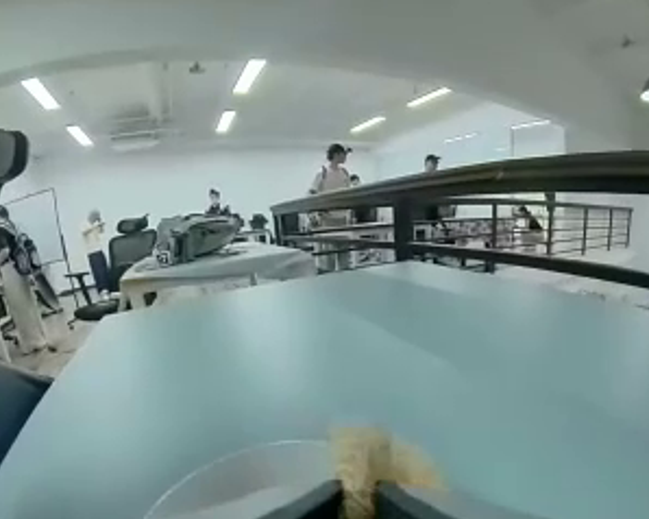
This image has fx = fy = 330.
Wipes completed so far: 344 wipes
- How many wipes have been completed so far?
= 344 wipes have been completed so far.
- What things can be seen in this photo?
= A pale blue tabletop, a dark railing, office chairs, a bag on a covered table, several people, ceiling lights and a tan object at the gripper are in view.
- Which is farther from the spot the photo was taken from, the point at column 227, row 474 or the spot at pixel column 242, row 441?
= spot at pixel column 242, row 441
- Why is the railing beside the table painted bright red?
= The railing isn't bright red; it is dark, close to black.
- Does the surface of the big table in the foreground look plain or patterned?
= Plain and smooth
